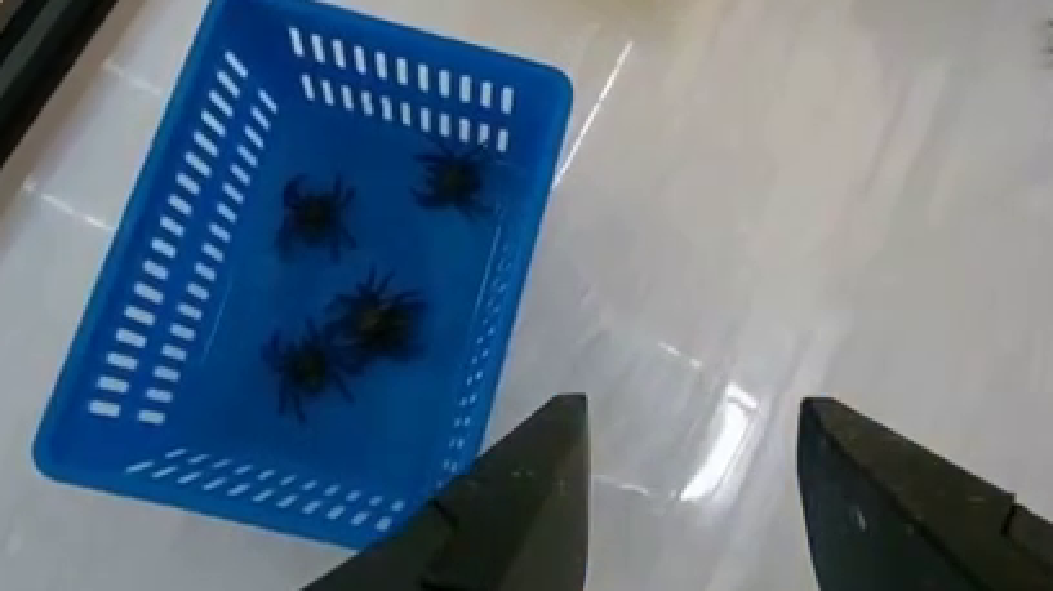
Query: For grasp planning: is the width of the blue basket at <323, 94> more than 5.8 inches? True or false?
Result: false
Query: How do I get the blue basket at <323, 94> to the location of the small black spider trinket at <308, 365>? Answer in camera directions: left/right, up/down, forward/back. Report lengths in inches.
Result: 0.1 inches left, 3.7 inches down, 0.4 inches back
